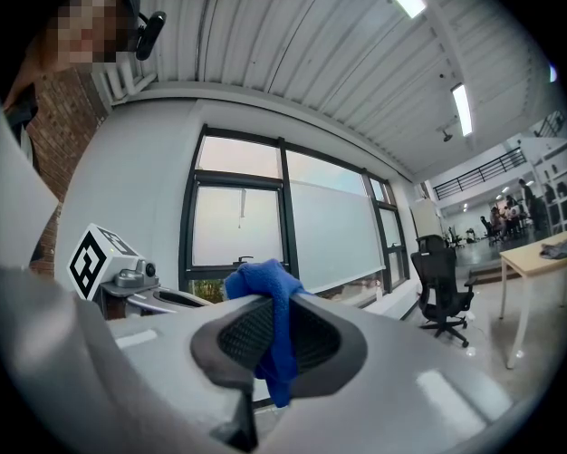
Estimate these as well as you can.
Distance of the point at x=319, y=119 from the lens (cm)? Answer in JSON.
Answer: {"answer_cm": 139.6}
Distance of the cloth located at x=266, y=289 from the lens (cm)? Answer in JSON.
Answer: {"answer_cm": 9.5}
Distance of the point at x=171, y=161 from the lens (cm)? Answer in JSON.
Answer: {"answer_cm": 76.4}
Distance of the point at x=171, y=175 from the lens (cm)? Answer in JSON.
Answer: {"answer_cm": 75.2}
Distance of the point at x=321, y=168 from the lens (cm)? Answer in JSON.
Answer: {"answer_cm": 186.4}
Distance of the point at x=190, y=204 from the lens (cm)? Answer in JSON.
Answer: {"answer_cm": 101.1}
